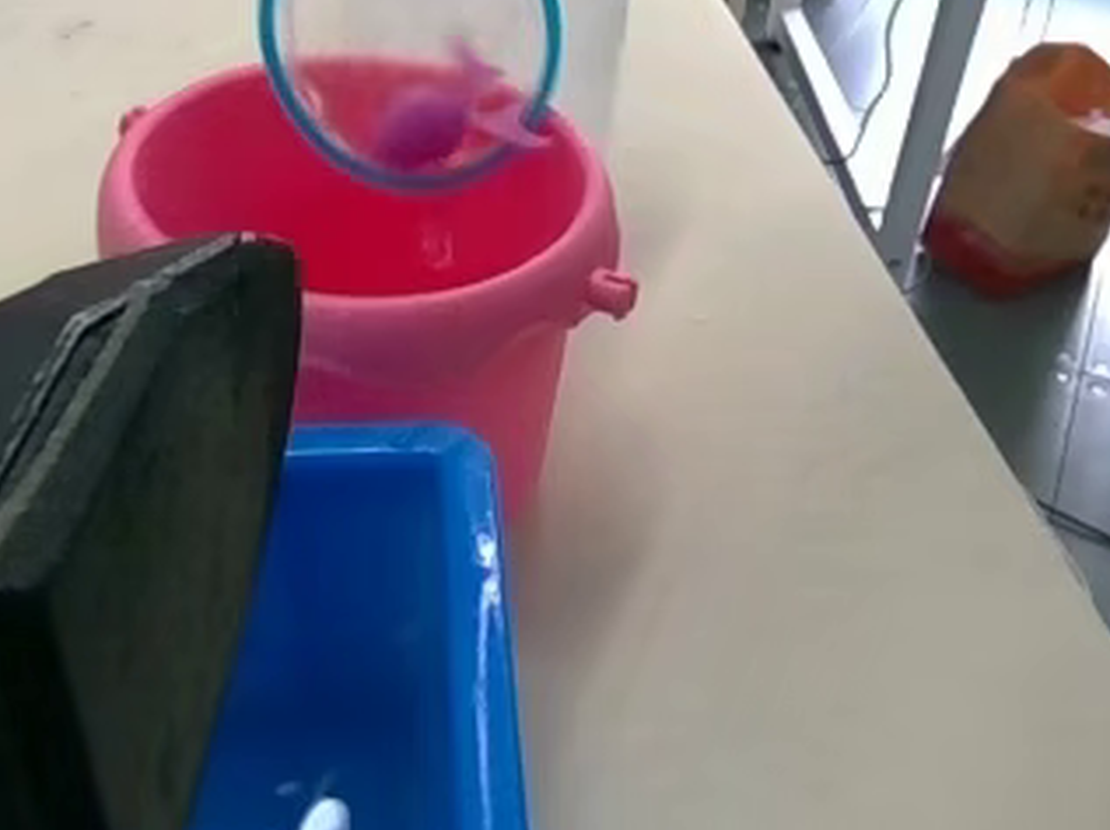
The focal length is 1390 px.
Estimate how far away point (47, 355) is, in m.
0.070
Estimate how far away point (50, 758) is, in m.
0.063
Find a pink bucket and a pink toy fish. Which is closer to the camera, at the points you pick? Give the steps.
Pink bucket: pixel (470, 306), depth ~ 29.8 cm
Pink toy fish: pixel (449, 106), depth ~ 34.0 cm
Depths: 29.8 < 34.0
Closer: pink bucket
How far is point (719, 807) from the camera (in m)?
0.304
